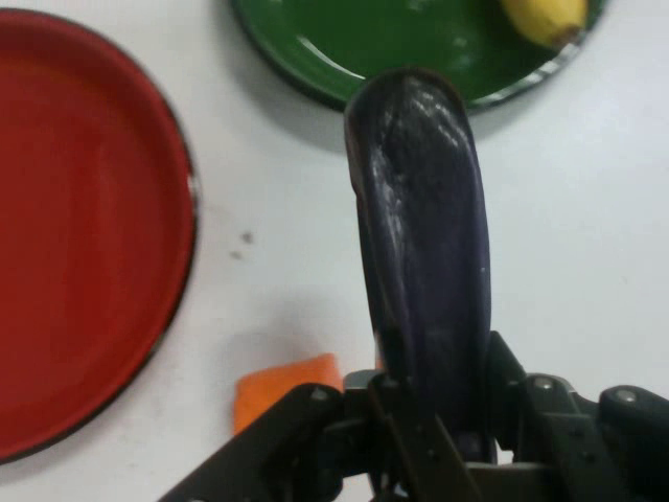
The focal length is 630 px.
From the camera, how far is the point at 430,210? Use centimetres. 16.0 cm.
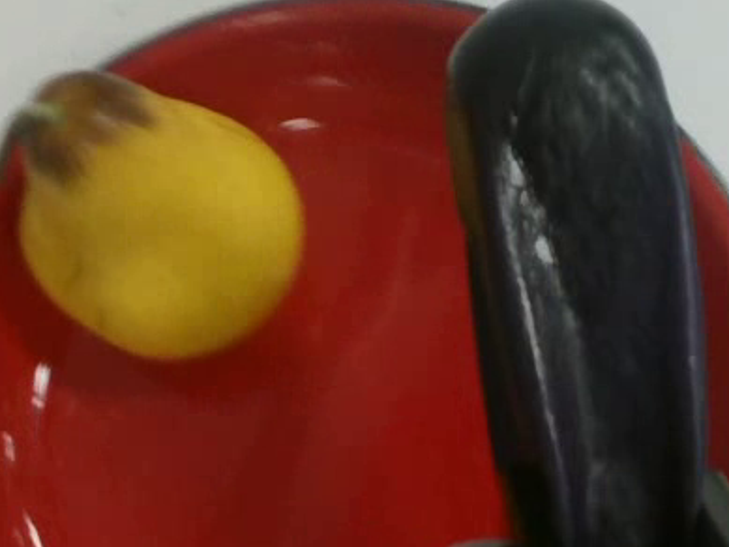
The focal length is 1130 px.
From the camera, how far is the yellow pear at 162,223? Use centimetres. 29.4 cm.
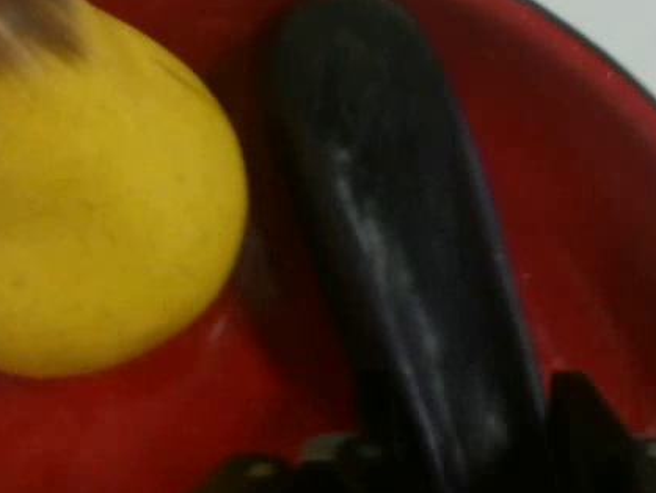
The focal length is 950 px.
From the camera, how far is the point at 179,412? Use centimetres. 21.8 cm.
